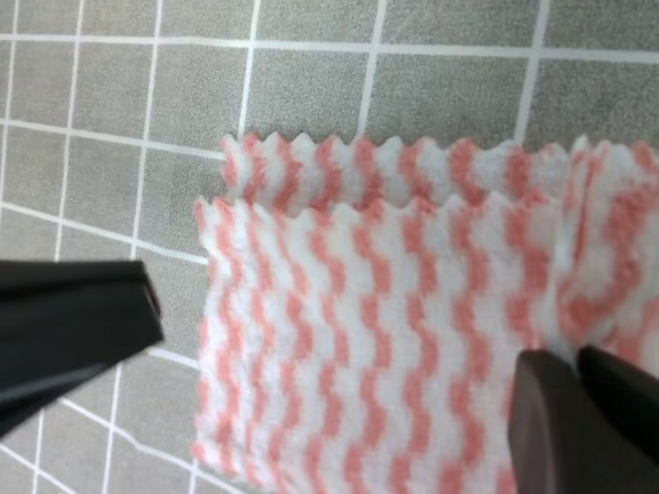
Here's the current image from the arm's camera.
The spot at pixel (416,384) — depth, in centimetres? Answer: 17.0 cm.
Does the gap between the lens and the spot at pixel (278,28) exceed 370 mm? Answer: No.
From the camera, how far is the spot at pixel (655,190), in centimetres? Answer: 14.0 cm.
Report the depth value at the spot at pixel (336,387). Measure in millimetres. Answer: 184 mm.
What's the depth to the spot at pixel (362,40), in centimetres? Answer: 18.7 cm.
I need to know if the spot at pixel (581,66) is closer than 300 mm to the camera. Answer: Yes.
